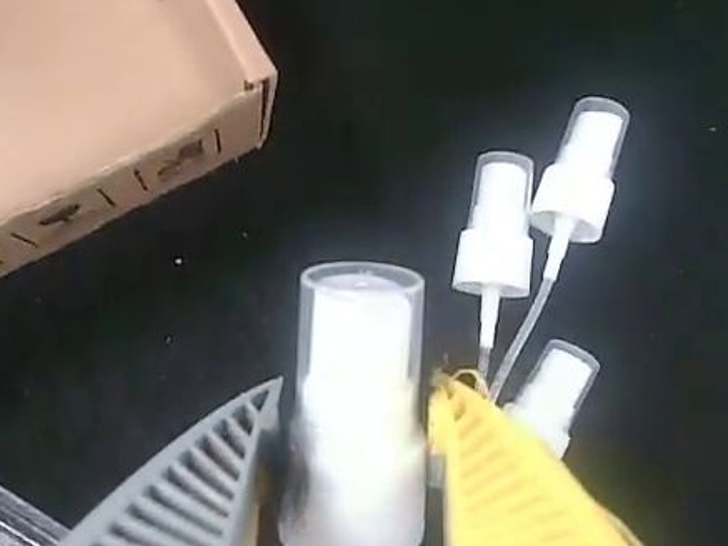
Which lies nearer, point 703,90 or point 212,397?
point 212,397

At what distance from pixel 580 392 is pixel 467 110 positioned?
10.2 centimetres

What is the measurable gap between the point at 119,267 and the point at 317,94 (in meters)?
0.085

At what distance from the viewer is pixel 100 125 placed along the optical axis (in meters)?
0.246

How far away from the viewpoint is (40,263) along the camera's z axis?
9.18 inches

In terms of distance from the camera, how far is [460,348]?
9.64 inches

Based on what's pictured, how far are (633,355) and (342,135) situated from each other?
0.123 meters

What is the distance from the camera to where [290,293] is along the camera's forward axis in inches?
9.49

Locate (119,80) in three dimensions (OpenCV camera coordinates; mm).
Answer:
(-79, -62, 250)

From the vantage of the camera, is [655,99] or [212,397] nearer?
[212,397]

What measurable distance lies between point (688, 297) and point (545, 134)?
75 mm

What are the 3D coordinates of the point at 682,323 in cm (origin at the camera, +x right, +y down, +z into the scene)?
(11.0, 1.7, 25.7)

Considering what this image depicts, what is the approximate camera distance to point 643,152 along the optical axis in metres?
0.266

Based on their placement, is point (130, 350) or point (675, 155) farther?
point (675, 155)

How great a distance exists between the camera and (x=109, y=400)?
9.00 inches

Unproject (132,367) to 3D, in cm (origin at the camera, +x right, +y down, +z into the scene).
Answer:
(-7.0, 2.9, 23.1)

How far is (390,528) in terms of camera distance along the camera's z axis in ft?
0.390

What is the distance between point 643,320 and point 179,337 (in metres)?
0.154

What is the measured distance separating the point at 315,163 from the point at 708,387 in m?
0.153

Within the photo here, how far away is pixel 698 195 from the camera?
0.267 meters

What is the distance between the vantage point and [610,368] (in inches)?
9.87
